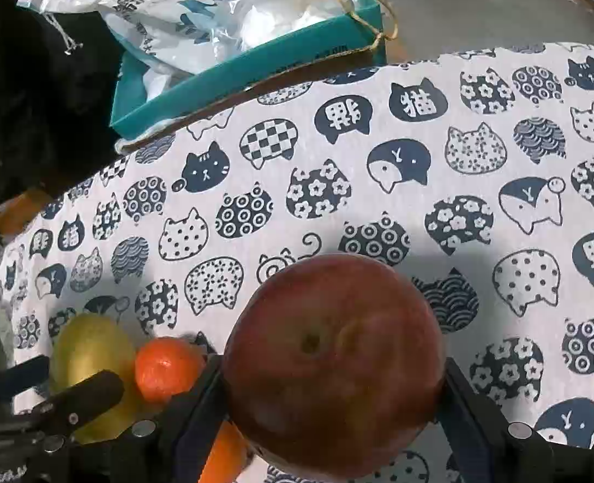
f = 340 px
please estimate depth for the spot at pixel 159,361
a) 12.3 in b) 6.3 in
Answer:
b
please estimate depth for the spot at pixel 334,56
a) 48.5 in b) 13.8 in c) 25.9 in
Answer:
b
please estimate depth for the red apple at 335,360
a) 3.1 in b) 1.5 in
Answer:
a
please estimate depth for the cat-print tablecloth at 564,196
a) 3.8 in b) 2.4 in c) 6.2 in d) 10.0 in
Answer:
c
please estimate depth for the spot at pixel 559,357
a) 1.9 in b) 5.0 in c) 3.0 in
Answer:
b
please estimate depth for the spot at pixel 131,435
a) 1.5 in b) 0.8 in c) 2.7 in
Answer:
c
